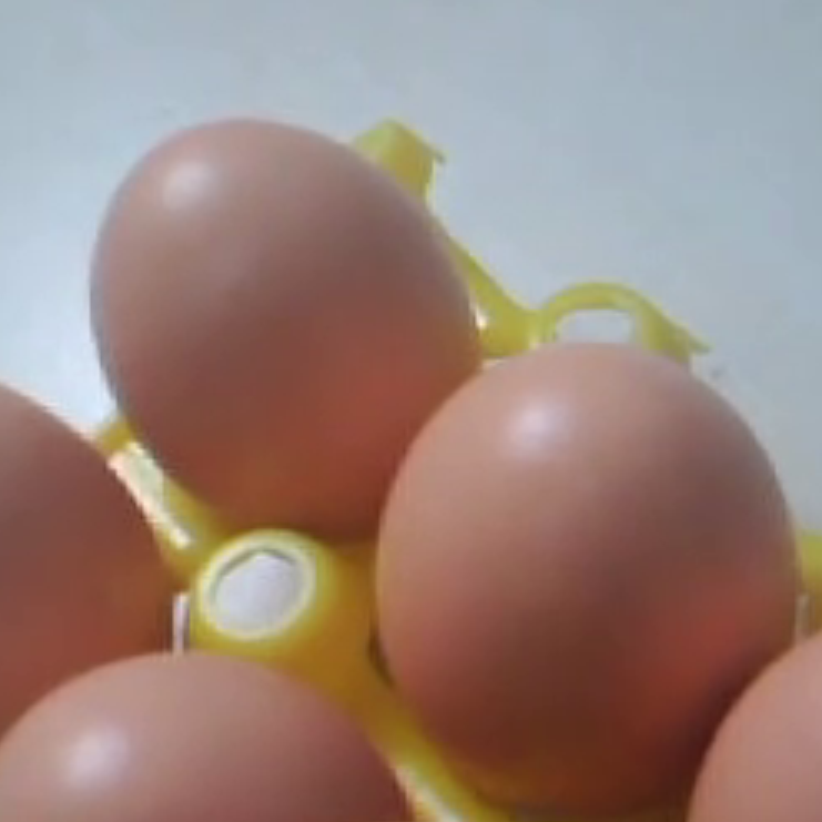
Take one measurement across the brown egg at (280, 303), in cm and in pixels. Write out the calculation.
Actual size ≈ 4.0 cm
Edge pixels: (170, 470), (372, 165)
Size in the image = √((372 − 170)² + (470 − 165)²) = 366 px
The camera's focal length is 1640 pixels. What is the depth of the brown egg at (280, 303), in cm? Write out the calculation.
Distance from the camera = focal length × actual size / size in the image = 1640 × 4.0 / 366 = 17.9 cm
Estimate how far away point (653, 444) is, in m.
0.147
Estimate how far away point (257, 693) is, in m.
0.146
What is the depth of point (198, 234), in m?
0.170
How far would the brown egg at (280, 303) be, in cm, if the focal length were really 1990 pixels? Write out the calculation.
Distance from the camera = focal length × actual size / size in the image = 1990 × 4.0 / 366 = 21.7 cm
